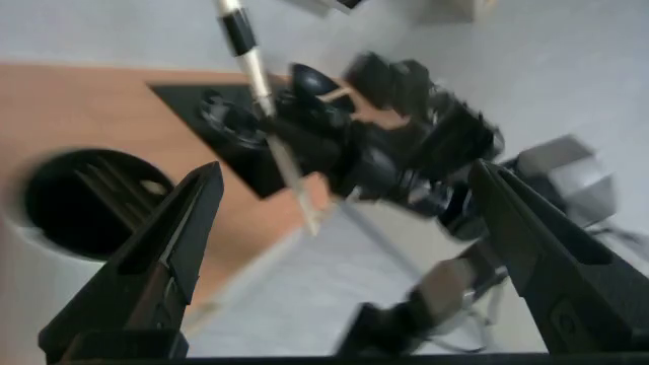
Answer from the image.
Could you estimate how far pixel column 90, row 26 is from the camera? I'd estimate 69.7 centimetres.
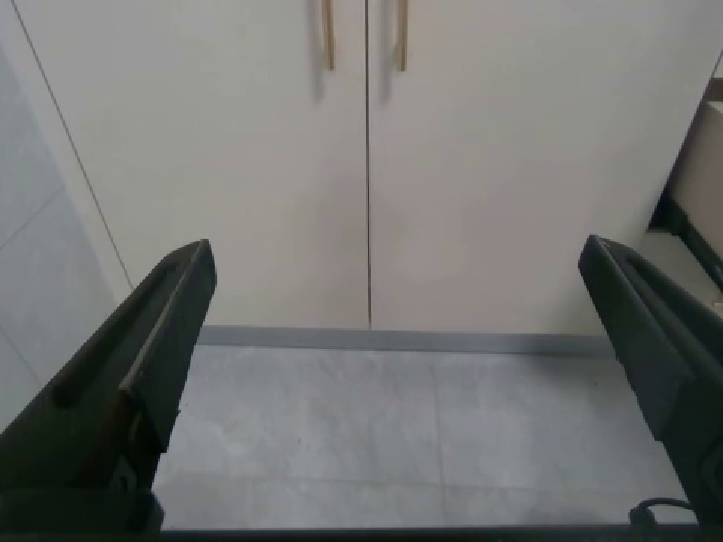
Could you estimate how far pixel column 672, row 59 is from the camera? I'd estimate 58.4 centimetres.
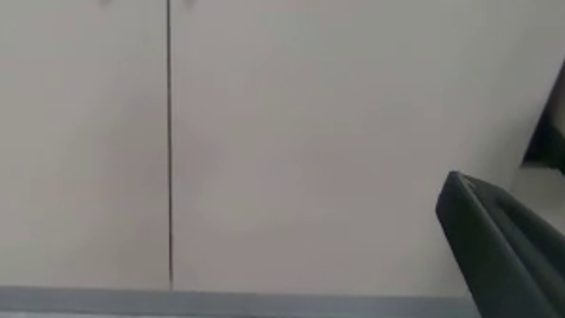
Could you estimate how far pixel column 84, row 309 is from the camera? I'd estimate 96.4 centimetres.
